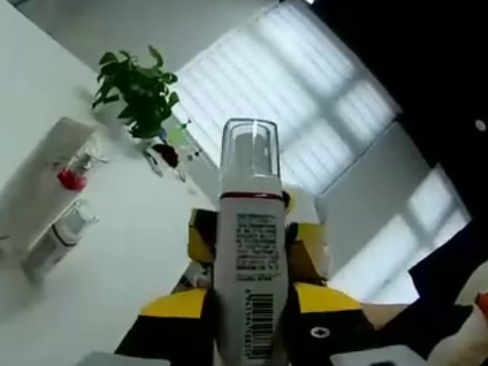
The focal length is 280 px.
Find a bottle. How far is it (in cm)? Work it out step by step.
Location: (252, 272)
Edges: (217, 254), (285, 254)
Span in the image = 285 - 217 = 68 px
Real span ≈ 2.7 cm
Distance from the camera = focal length * real span / span in the image = 280 * 2.7 / 68 = 11.1 cm
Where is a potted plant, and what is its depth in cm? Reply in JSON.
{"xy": [132, 84], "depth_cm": 94.6}
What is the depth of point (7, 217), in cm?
19.9
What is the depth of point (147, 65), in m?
2.53
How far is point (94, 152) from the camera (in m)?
0.27
